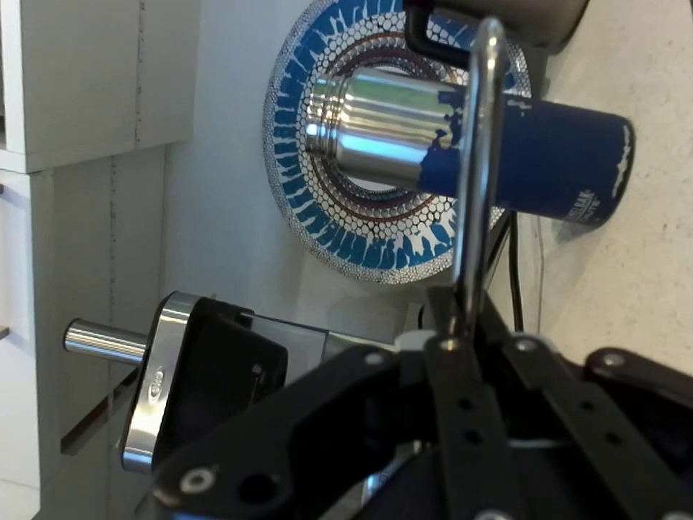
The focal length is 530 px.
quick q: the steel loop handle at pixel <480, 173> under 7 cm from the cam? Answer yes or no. no
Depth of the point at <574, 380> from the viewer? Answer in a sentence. Looking through the camera, the point at <574, 380> is about 10.4 cm away.
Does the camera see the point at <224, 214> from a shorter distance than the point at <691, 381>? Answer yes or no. no
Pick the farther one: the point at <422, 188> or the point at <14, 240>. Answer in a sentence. Between the point at <422, 188> and the point at <14, 240>, the one lying at greater depth is the point at <14, 240>.
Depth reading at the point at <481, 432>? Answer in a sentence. In this image, the depth of the point at <481, 432> is roughly 8.9 cm.
